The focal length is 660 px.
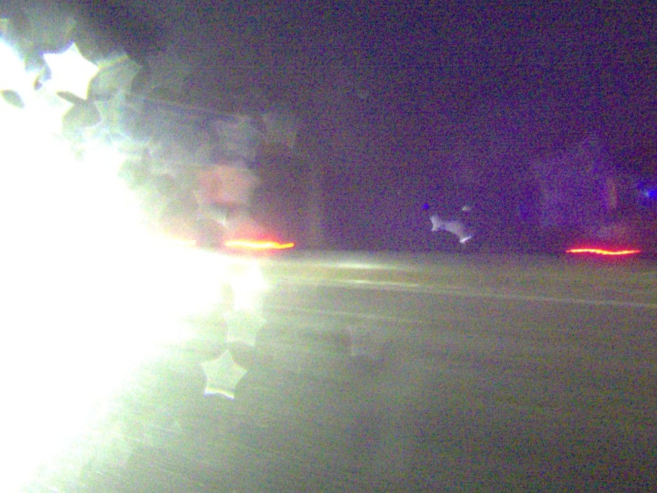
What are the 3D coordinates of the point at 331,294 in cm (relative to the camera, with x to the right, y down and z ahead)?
(3, 99, 1427)

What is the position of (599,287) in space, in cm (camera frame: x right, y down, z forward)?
(521, 75, 1331)

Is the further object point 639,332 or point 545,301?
point 545,301

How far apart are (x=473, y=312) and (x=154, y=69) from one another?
31.2ft

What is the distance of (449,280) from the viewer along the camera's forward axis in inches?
595

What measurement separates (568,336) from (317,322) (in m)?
3.58

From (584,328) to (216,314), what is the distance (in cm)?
565

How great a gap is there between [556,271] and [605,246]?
1.04m

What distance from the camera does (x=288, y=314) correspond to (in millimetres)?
10972

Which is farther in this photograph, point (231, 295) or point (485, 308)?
point (231, 295)

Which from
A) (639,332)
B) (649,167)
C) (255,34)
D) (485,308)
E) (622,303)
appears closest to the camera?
(255,34)

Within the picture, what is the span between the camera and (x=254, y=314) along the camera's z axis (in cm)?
1094

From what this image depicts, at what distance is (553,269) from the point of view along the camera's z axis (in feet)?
45.7

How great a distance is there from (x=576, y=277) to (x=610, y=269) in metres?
0.65

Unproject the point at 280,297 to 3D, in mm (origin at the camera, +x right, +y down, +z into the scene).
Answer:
(-1006, 1025, 13641)

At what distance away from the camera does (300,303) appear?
12.5m

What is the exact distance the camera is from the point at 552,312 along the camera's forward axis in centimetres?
1123

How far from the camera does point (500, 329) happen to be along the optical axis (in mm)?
9364

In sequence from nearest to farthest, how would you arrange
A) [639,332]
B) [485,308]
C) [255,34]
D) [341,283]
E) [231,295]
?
[255,34] → [639,332] → [485,308] → [231,295] → [341,283]

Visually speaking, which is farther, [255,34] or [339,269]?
[339,269]

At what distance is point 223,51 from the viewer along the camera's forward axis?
7.48 ft

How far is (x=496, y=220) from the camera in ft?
257

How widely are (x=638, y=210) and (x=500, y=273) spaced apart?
58.2 metres
